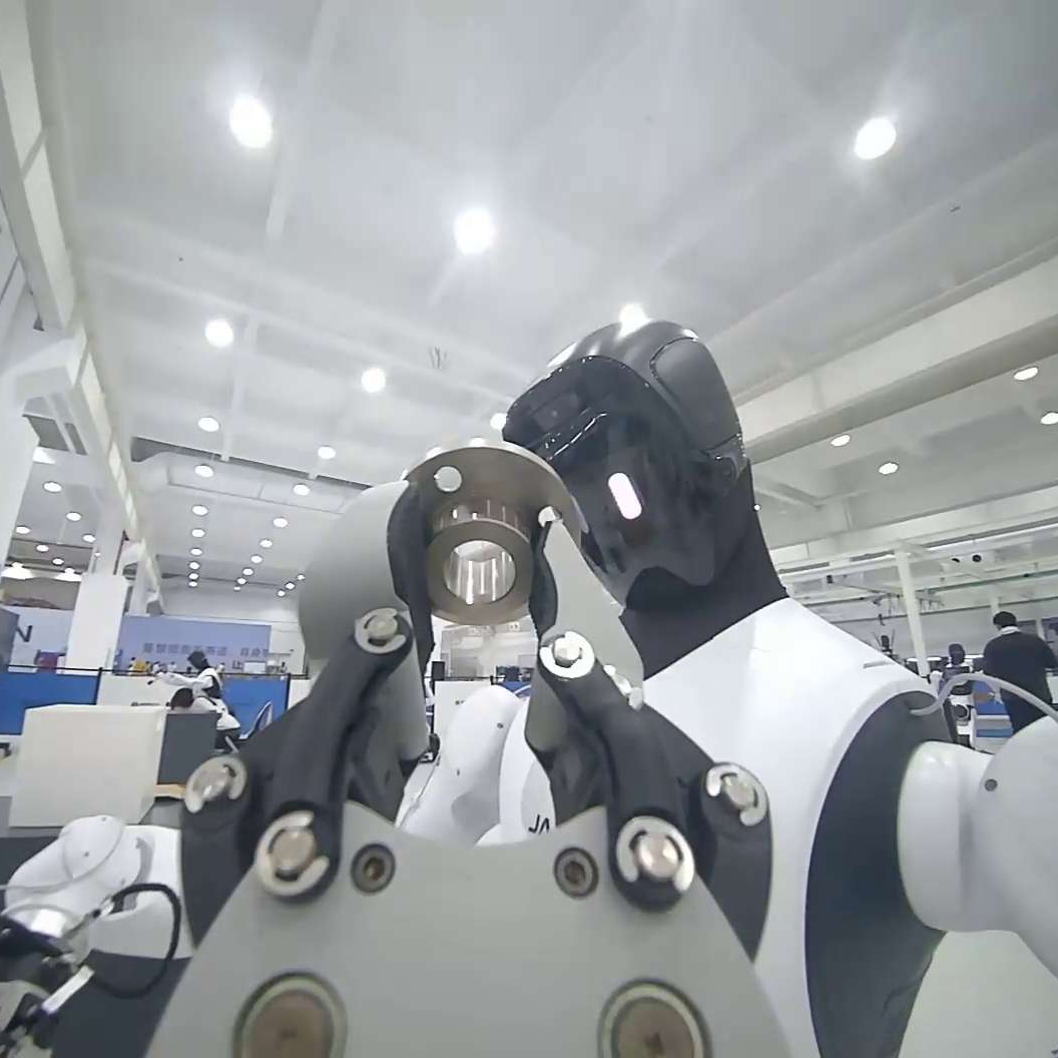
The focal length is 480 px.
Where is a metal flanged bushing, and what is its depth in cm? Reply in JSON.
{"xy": [483, 497], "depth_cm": 12.9}
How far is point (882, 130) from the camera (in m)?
3.429
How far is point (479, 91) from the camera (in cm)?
340.1
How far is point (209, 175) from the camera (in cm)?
392.0
